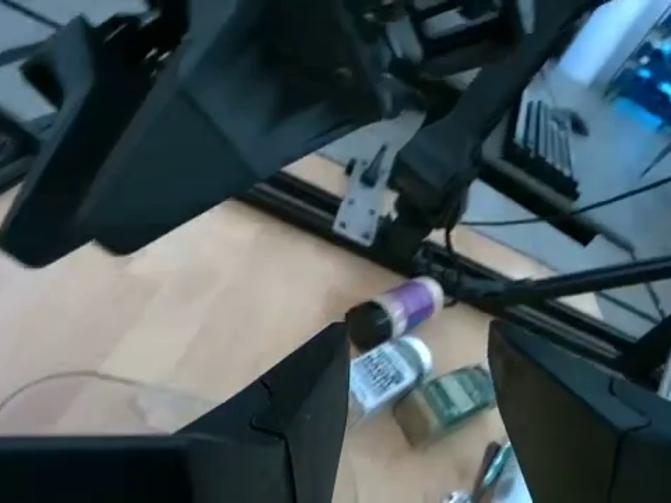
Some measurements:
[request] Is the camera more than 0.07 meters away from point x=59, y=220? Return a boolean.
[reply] true
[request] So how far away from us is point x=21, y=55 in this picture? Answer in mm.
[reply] 2010 millimeters
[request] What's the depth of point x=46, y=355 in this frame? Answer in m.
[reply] 0.330 meters
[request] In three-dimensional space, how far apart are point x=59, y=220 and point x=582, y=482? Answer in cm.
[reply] 12.8 centimeters
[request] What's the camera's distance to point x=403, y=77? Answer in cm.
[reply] 13.2 centimeters
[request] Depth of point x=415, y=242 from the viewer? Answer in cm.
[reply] 52.9 centimeters
